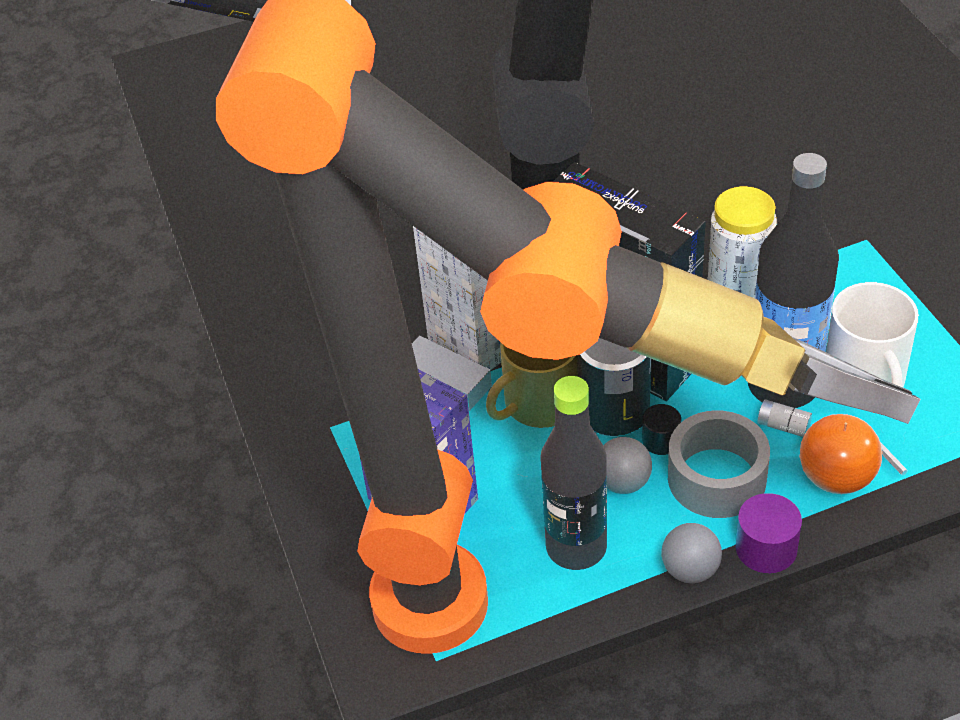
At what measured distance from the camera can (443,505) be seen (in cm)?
132.6

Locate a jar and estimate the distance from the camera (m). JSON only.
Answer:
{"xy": [739, 237], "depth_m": 1.604}

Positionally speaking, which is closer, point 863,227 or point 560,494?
point 560,494

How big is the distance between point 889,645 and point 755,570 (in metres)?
0.743

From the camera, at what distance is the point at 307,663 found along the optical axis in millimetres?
2158

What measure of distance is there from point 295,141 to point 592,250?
21.1 centimetres

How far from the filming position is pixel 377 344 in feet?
3.795

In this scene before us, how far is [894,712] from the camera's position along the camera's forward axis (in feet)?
6.717

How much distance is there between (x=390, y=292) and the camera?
1.139m

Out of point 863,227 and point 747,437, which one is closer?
point 747,437

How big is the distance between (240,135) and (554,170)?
0.736 meters

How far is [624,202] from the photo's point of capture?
4.961 feet

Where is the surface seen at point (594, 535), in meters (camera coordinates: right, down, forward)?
(0.108, 0.166, 1.447)

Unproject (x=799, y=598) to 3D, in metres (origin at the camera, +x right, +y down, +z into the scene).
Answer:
(0.454, 0.339, 2.177)

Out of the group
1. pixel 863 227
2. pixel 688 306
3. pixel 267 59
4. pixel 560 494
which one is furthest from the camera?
pixel 863 227

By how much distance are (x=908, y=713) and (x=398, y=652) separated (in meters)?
0.914

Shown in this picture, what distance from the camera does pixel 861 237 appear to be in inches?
69.45

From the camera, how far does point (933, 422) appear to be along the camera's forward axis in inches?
61.95
